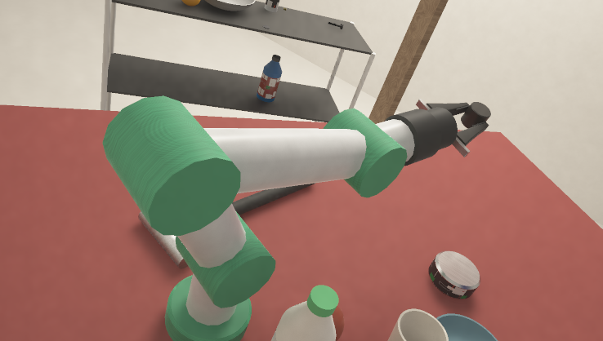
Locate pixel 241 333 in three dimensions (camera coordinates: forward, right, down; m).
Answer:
(0.596, -0.076, 0.206)

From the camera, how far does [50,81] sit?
248.4cm

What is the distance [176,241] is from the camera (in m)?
0.548

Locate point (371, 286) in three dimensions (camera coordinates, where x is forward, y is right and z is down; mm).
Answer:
(760, 114, 189)

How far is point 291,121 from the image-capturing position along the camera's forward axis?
1.092m

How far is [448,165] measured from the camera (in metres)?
1.149

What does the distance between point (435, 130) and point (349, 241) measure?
27.4 centimetres

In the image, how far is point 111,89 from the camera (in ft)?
4.994

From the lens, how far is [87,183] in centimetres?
76.1

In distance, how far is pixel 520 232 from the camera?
1.007 m

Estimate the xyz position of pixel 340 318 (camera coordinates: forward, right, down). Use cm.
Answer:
(61.9, 5.2, 19.6)

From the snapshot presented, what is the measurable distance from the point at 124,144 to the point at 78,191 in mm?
421

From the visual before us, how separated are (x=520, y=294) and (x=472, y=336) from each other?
0.186 meters

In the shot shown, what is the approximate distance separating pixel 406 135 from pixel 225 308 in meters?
0.322

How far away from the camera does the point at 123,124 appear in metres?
0.387

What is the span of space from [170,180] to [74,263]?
376mm

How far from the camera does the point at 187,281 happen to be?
2.053 ft

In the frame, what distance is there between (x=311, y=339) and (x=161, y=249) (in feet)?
1.034
